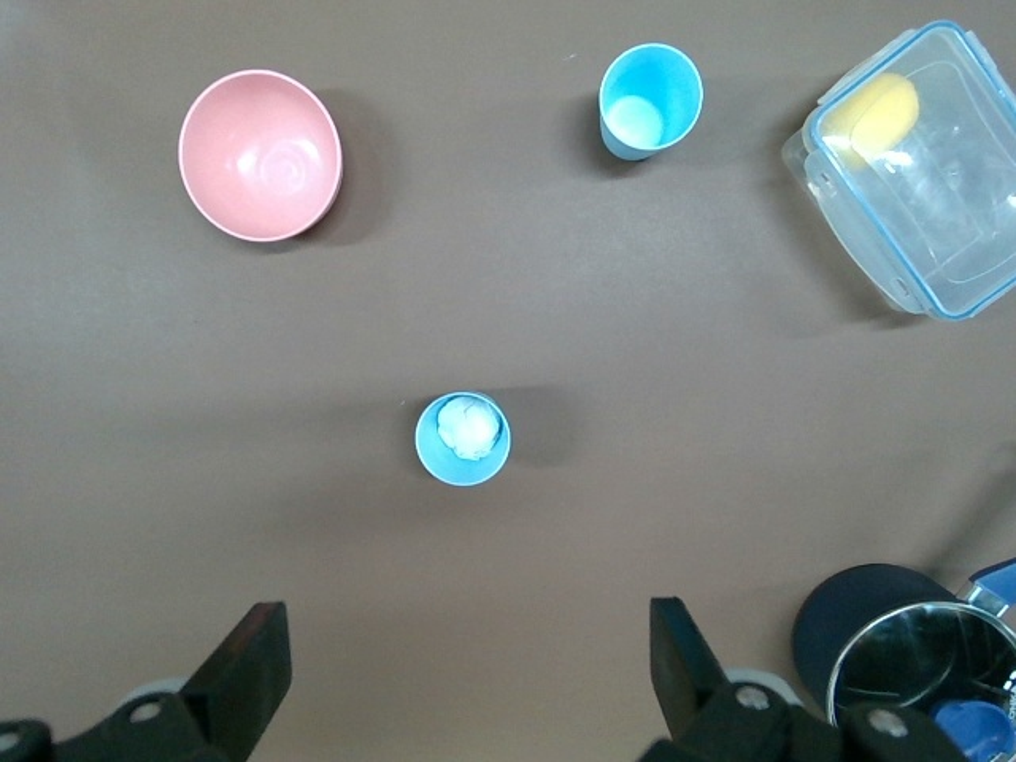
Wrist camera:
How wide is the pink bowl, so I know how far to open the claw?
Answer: 135 mm
